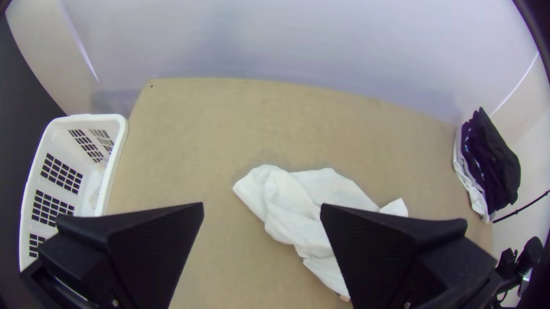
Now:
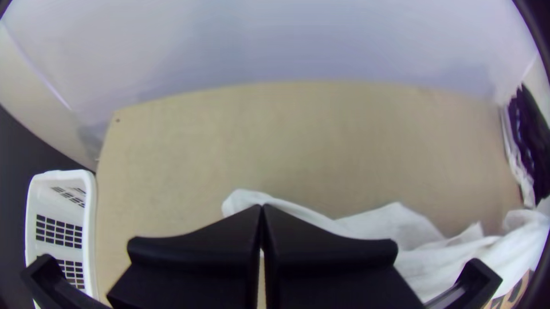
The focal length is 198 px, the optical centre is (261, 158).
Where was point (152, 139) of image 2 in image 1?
[179, 101]
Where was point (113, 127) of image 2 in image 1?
[146, 90]
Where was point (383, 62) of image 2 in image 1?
[349, 80]
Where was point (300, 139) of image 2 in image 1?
[273, 115]
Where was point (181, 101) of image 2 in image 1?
[202, 82]
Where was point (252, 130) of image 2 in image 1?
[246, 106]
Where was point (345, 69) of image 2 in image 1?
[318, 82]
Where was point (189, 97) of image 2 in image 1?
[208, 81]
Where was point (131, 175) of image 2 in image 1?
[160, 121]
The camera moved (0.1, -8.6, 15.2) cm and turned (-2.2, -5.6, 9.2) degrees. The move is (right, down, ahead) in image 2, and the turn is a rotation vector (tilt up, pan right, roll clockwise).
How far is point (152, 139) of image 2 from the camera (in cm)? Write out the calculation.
In image 1: (179, 101)
Lens distortion: too large to triangulate
Estimated depth ~ 26.1 cm
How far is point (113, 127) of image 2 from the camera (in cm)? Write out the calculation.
In image 1: (146, 90)
Lens distortion: too large to triangulate
Estimated depth ~ 28.4 cm
